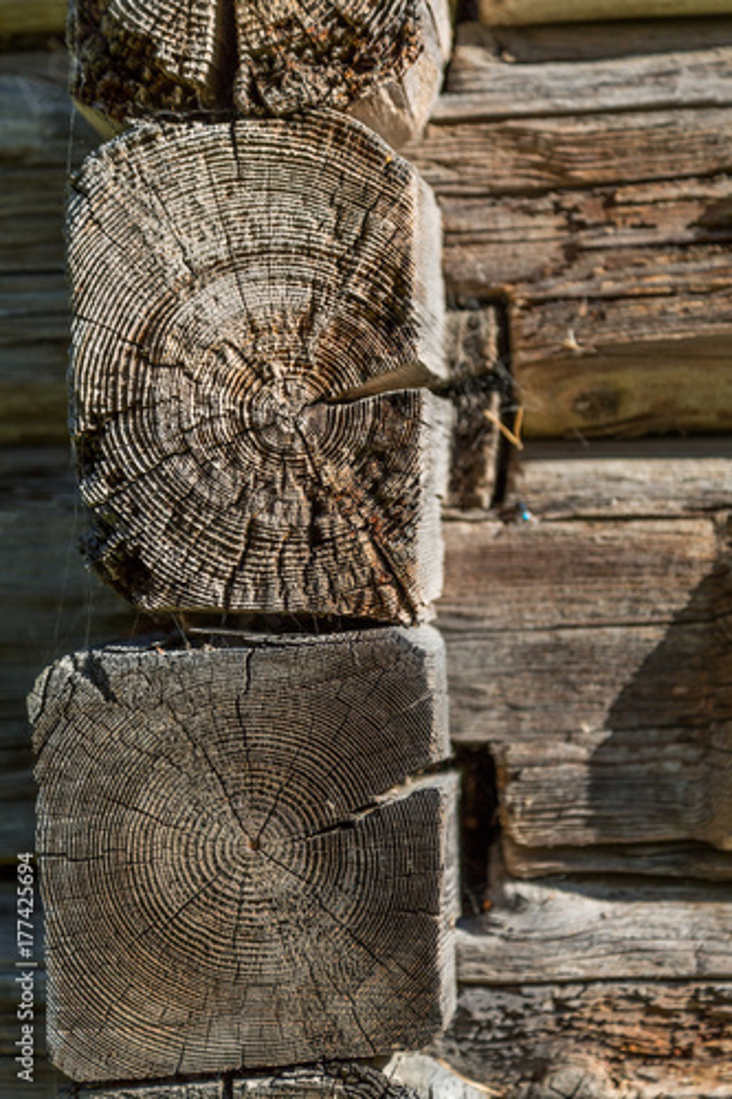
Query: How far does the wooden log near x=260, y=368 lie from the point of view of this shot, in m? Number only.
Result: 0.744
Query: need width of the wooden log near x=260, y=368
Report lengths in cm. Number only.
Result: 17.4
